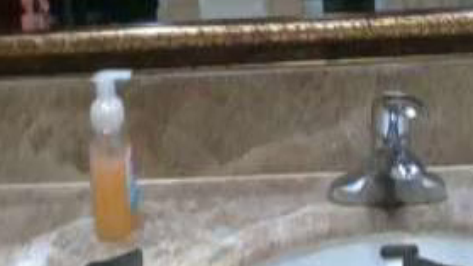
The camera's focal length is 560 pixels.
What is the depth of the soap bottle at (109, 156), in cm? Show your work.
Real size ≈ 4.3 cm
Edge pixels: (90, 157), (131, 155)
Size in pixels = √((131 - 90)² + (157 - 155)²) = 41 px
Depth = focal length · real size / size in pixels = 560 · 4.3 / 41 = 58.7 cm
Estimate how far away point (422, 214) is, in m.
0.616
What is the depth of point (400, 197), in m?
0.627
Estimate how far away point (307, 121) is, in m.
0.696
